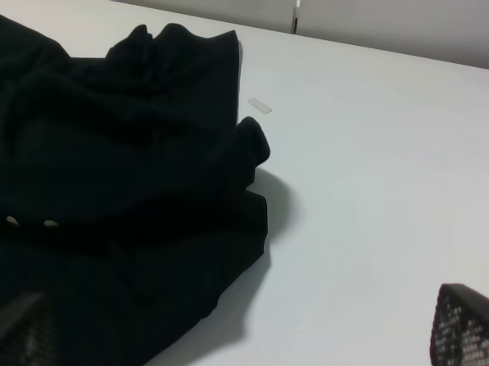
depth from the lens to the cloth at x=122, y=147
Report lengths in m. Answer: 0.468
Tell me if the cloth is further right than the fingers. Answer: nope
